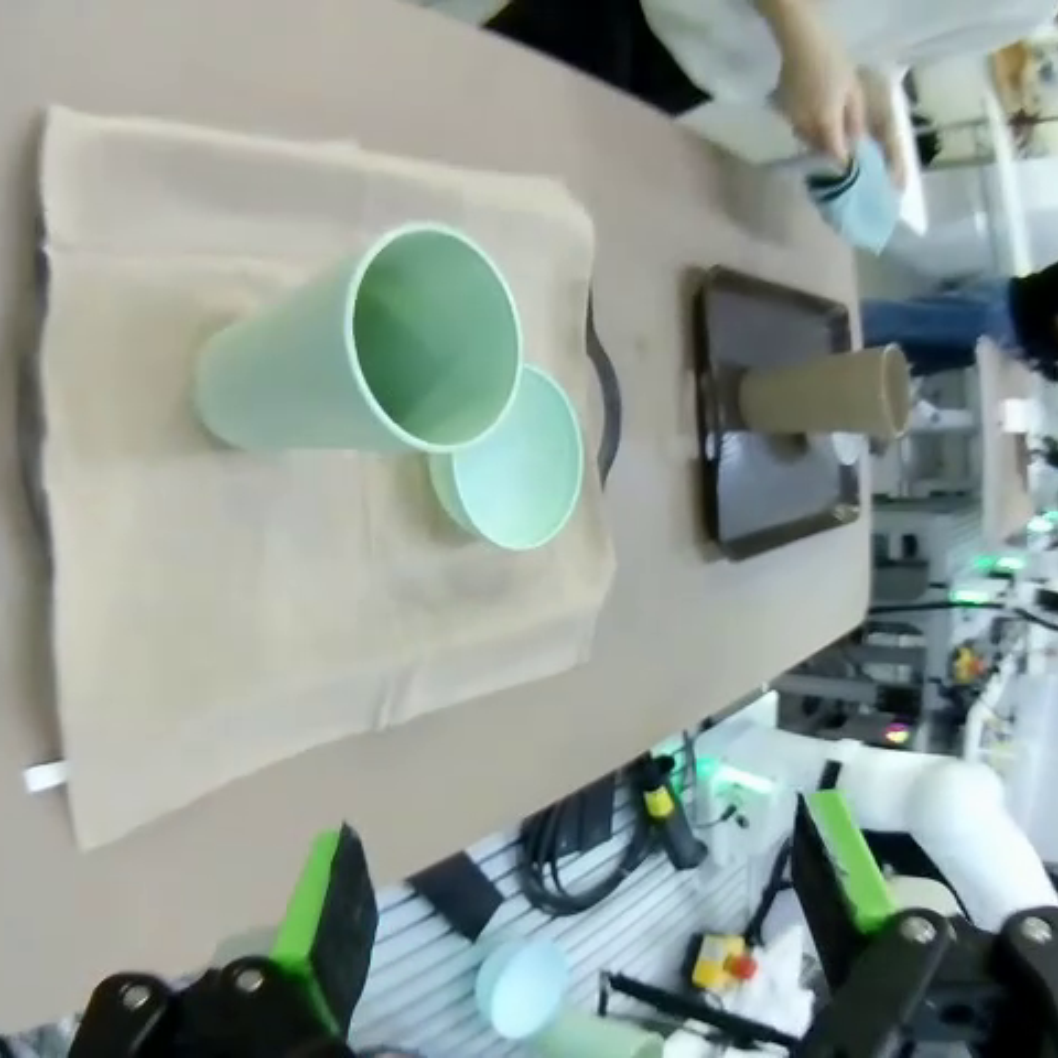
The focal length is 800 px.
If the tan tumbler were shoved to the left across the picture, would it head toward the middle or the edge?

the middle

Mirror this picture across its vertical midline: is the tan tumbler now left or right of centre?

left

